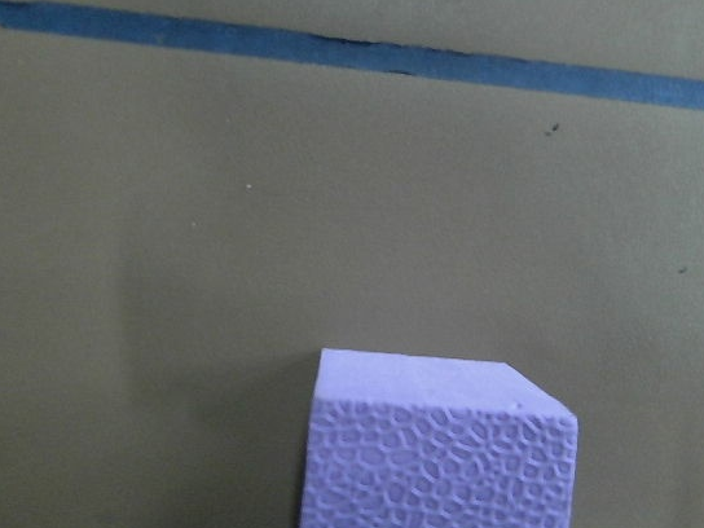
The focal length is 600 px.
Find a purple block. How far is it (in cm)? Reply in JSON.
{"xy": [432, 449], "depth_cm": 13.4}
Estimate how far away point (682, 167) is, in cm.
20.2
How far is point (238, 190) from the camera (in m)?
0.190
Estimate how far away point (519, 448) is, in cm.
13.6
